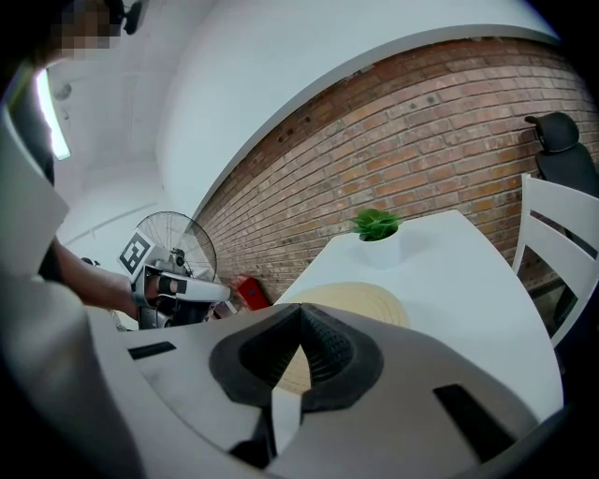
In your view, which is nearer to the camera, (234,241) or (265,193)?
(265,193)

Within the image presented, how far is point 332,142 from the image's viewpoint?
1.964ft

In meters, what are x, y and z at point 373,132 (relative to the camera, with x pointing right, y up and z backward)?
(0.317, 0.453, -0.490)

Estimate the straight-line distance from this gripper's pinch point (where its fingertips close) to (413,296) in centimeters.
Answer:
27.6

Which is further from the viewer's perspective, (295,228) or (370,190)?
(295,228)

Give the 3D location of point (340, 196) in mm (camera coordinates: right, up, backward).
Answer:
(202, 205, -694)

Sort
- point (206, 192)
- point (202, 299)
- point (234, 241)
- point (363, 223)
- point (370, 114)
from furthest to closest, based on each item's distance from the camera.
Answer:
1. point (234, 241)
2. point (206, 192)
3. point (370, 114)
4. point (363, 223)
5. point (202, 299)

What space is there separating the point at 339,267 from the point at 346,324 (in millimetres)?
421

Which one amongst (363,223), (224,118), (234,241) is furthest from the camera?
(234,241)

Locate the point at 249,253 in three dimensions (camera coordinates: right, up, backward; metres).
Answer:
(-0.527, -0.167, -1.397)

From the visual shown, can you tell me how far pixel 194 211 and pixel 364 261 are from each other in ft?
6.09

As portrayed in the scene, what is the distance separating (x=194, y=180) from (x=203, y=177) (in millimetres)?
248

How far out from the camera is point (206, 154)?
0.91 m

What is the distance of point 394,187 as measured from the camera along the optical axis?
1.779ft

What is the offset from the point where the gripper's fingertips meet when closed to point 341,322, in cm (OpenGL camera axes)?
(3.2, 0.1, 3.0)

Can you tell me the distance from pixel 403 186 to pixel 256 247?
118.6 cm

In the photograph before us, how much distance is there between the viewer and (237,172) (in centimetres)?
102.2

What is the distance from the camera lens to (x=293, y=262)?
1.09m

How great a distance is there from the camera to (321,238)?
85.7 centimetres

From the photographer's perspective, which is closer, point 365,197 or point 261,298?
point 365,197

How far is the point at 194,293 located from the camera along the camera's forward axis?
0.16 meters

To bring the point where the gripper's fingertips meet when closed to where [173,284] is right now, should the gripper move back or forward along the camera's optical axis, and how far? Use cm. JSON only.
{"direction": "forward", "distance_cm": 4.5}

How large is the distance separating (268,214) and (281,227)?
144 millimetres

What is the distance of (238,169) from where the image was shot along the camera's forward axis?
100.1 cm

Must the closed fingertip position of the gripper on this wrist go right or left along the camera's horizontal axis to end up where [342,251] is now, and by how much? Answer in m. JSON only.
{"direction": "right", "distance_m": 0.182}

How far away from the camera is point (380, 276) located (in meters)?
0.34

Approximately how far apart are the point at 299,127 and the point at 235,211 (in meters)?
0.92
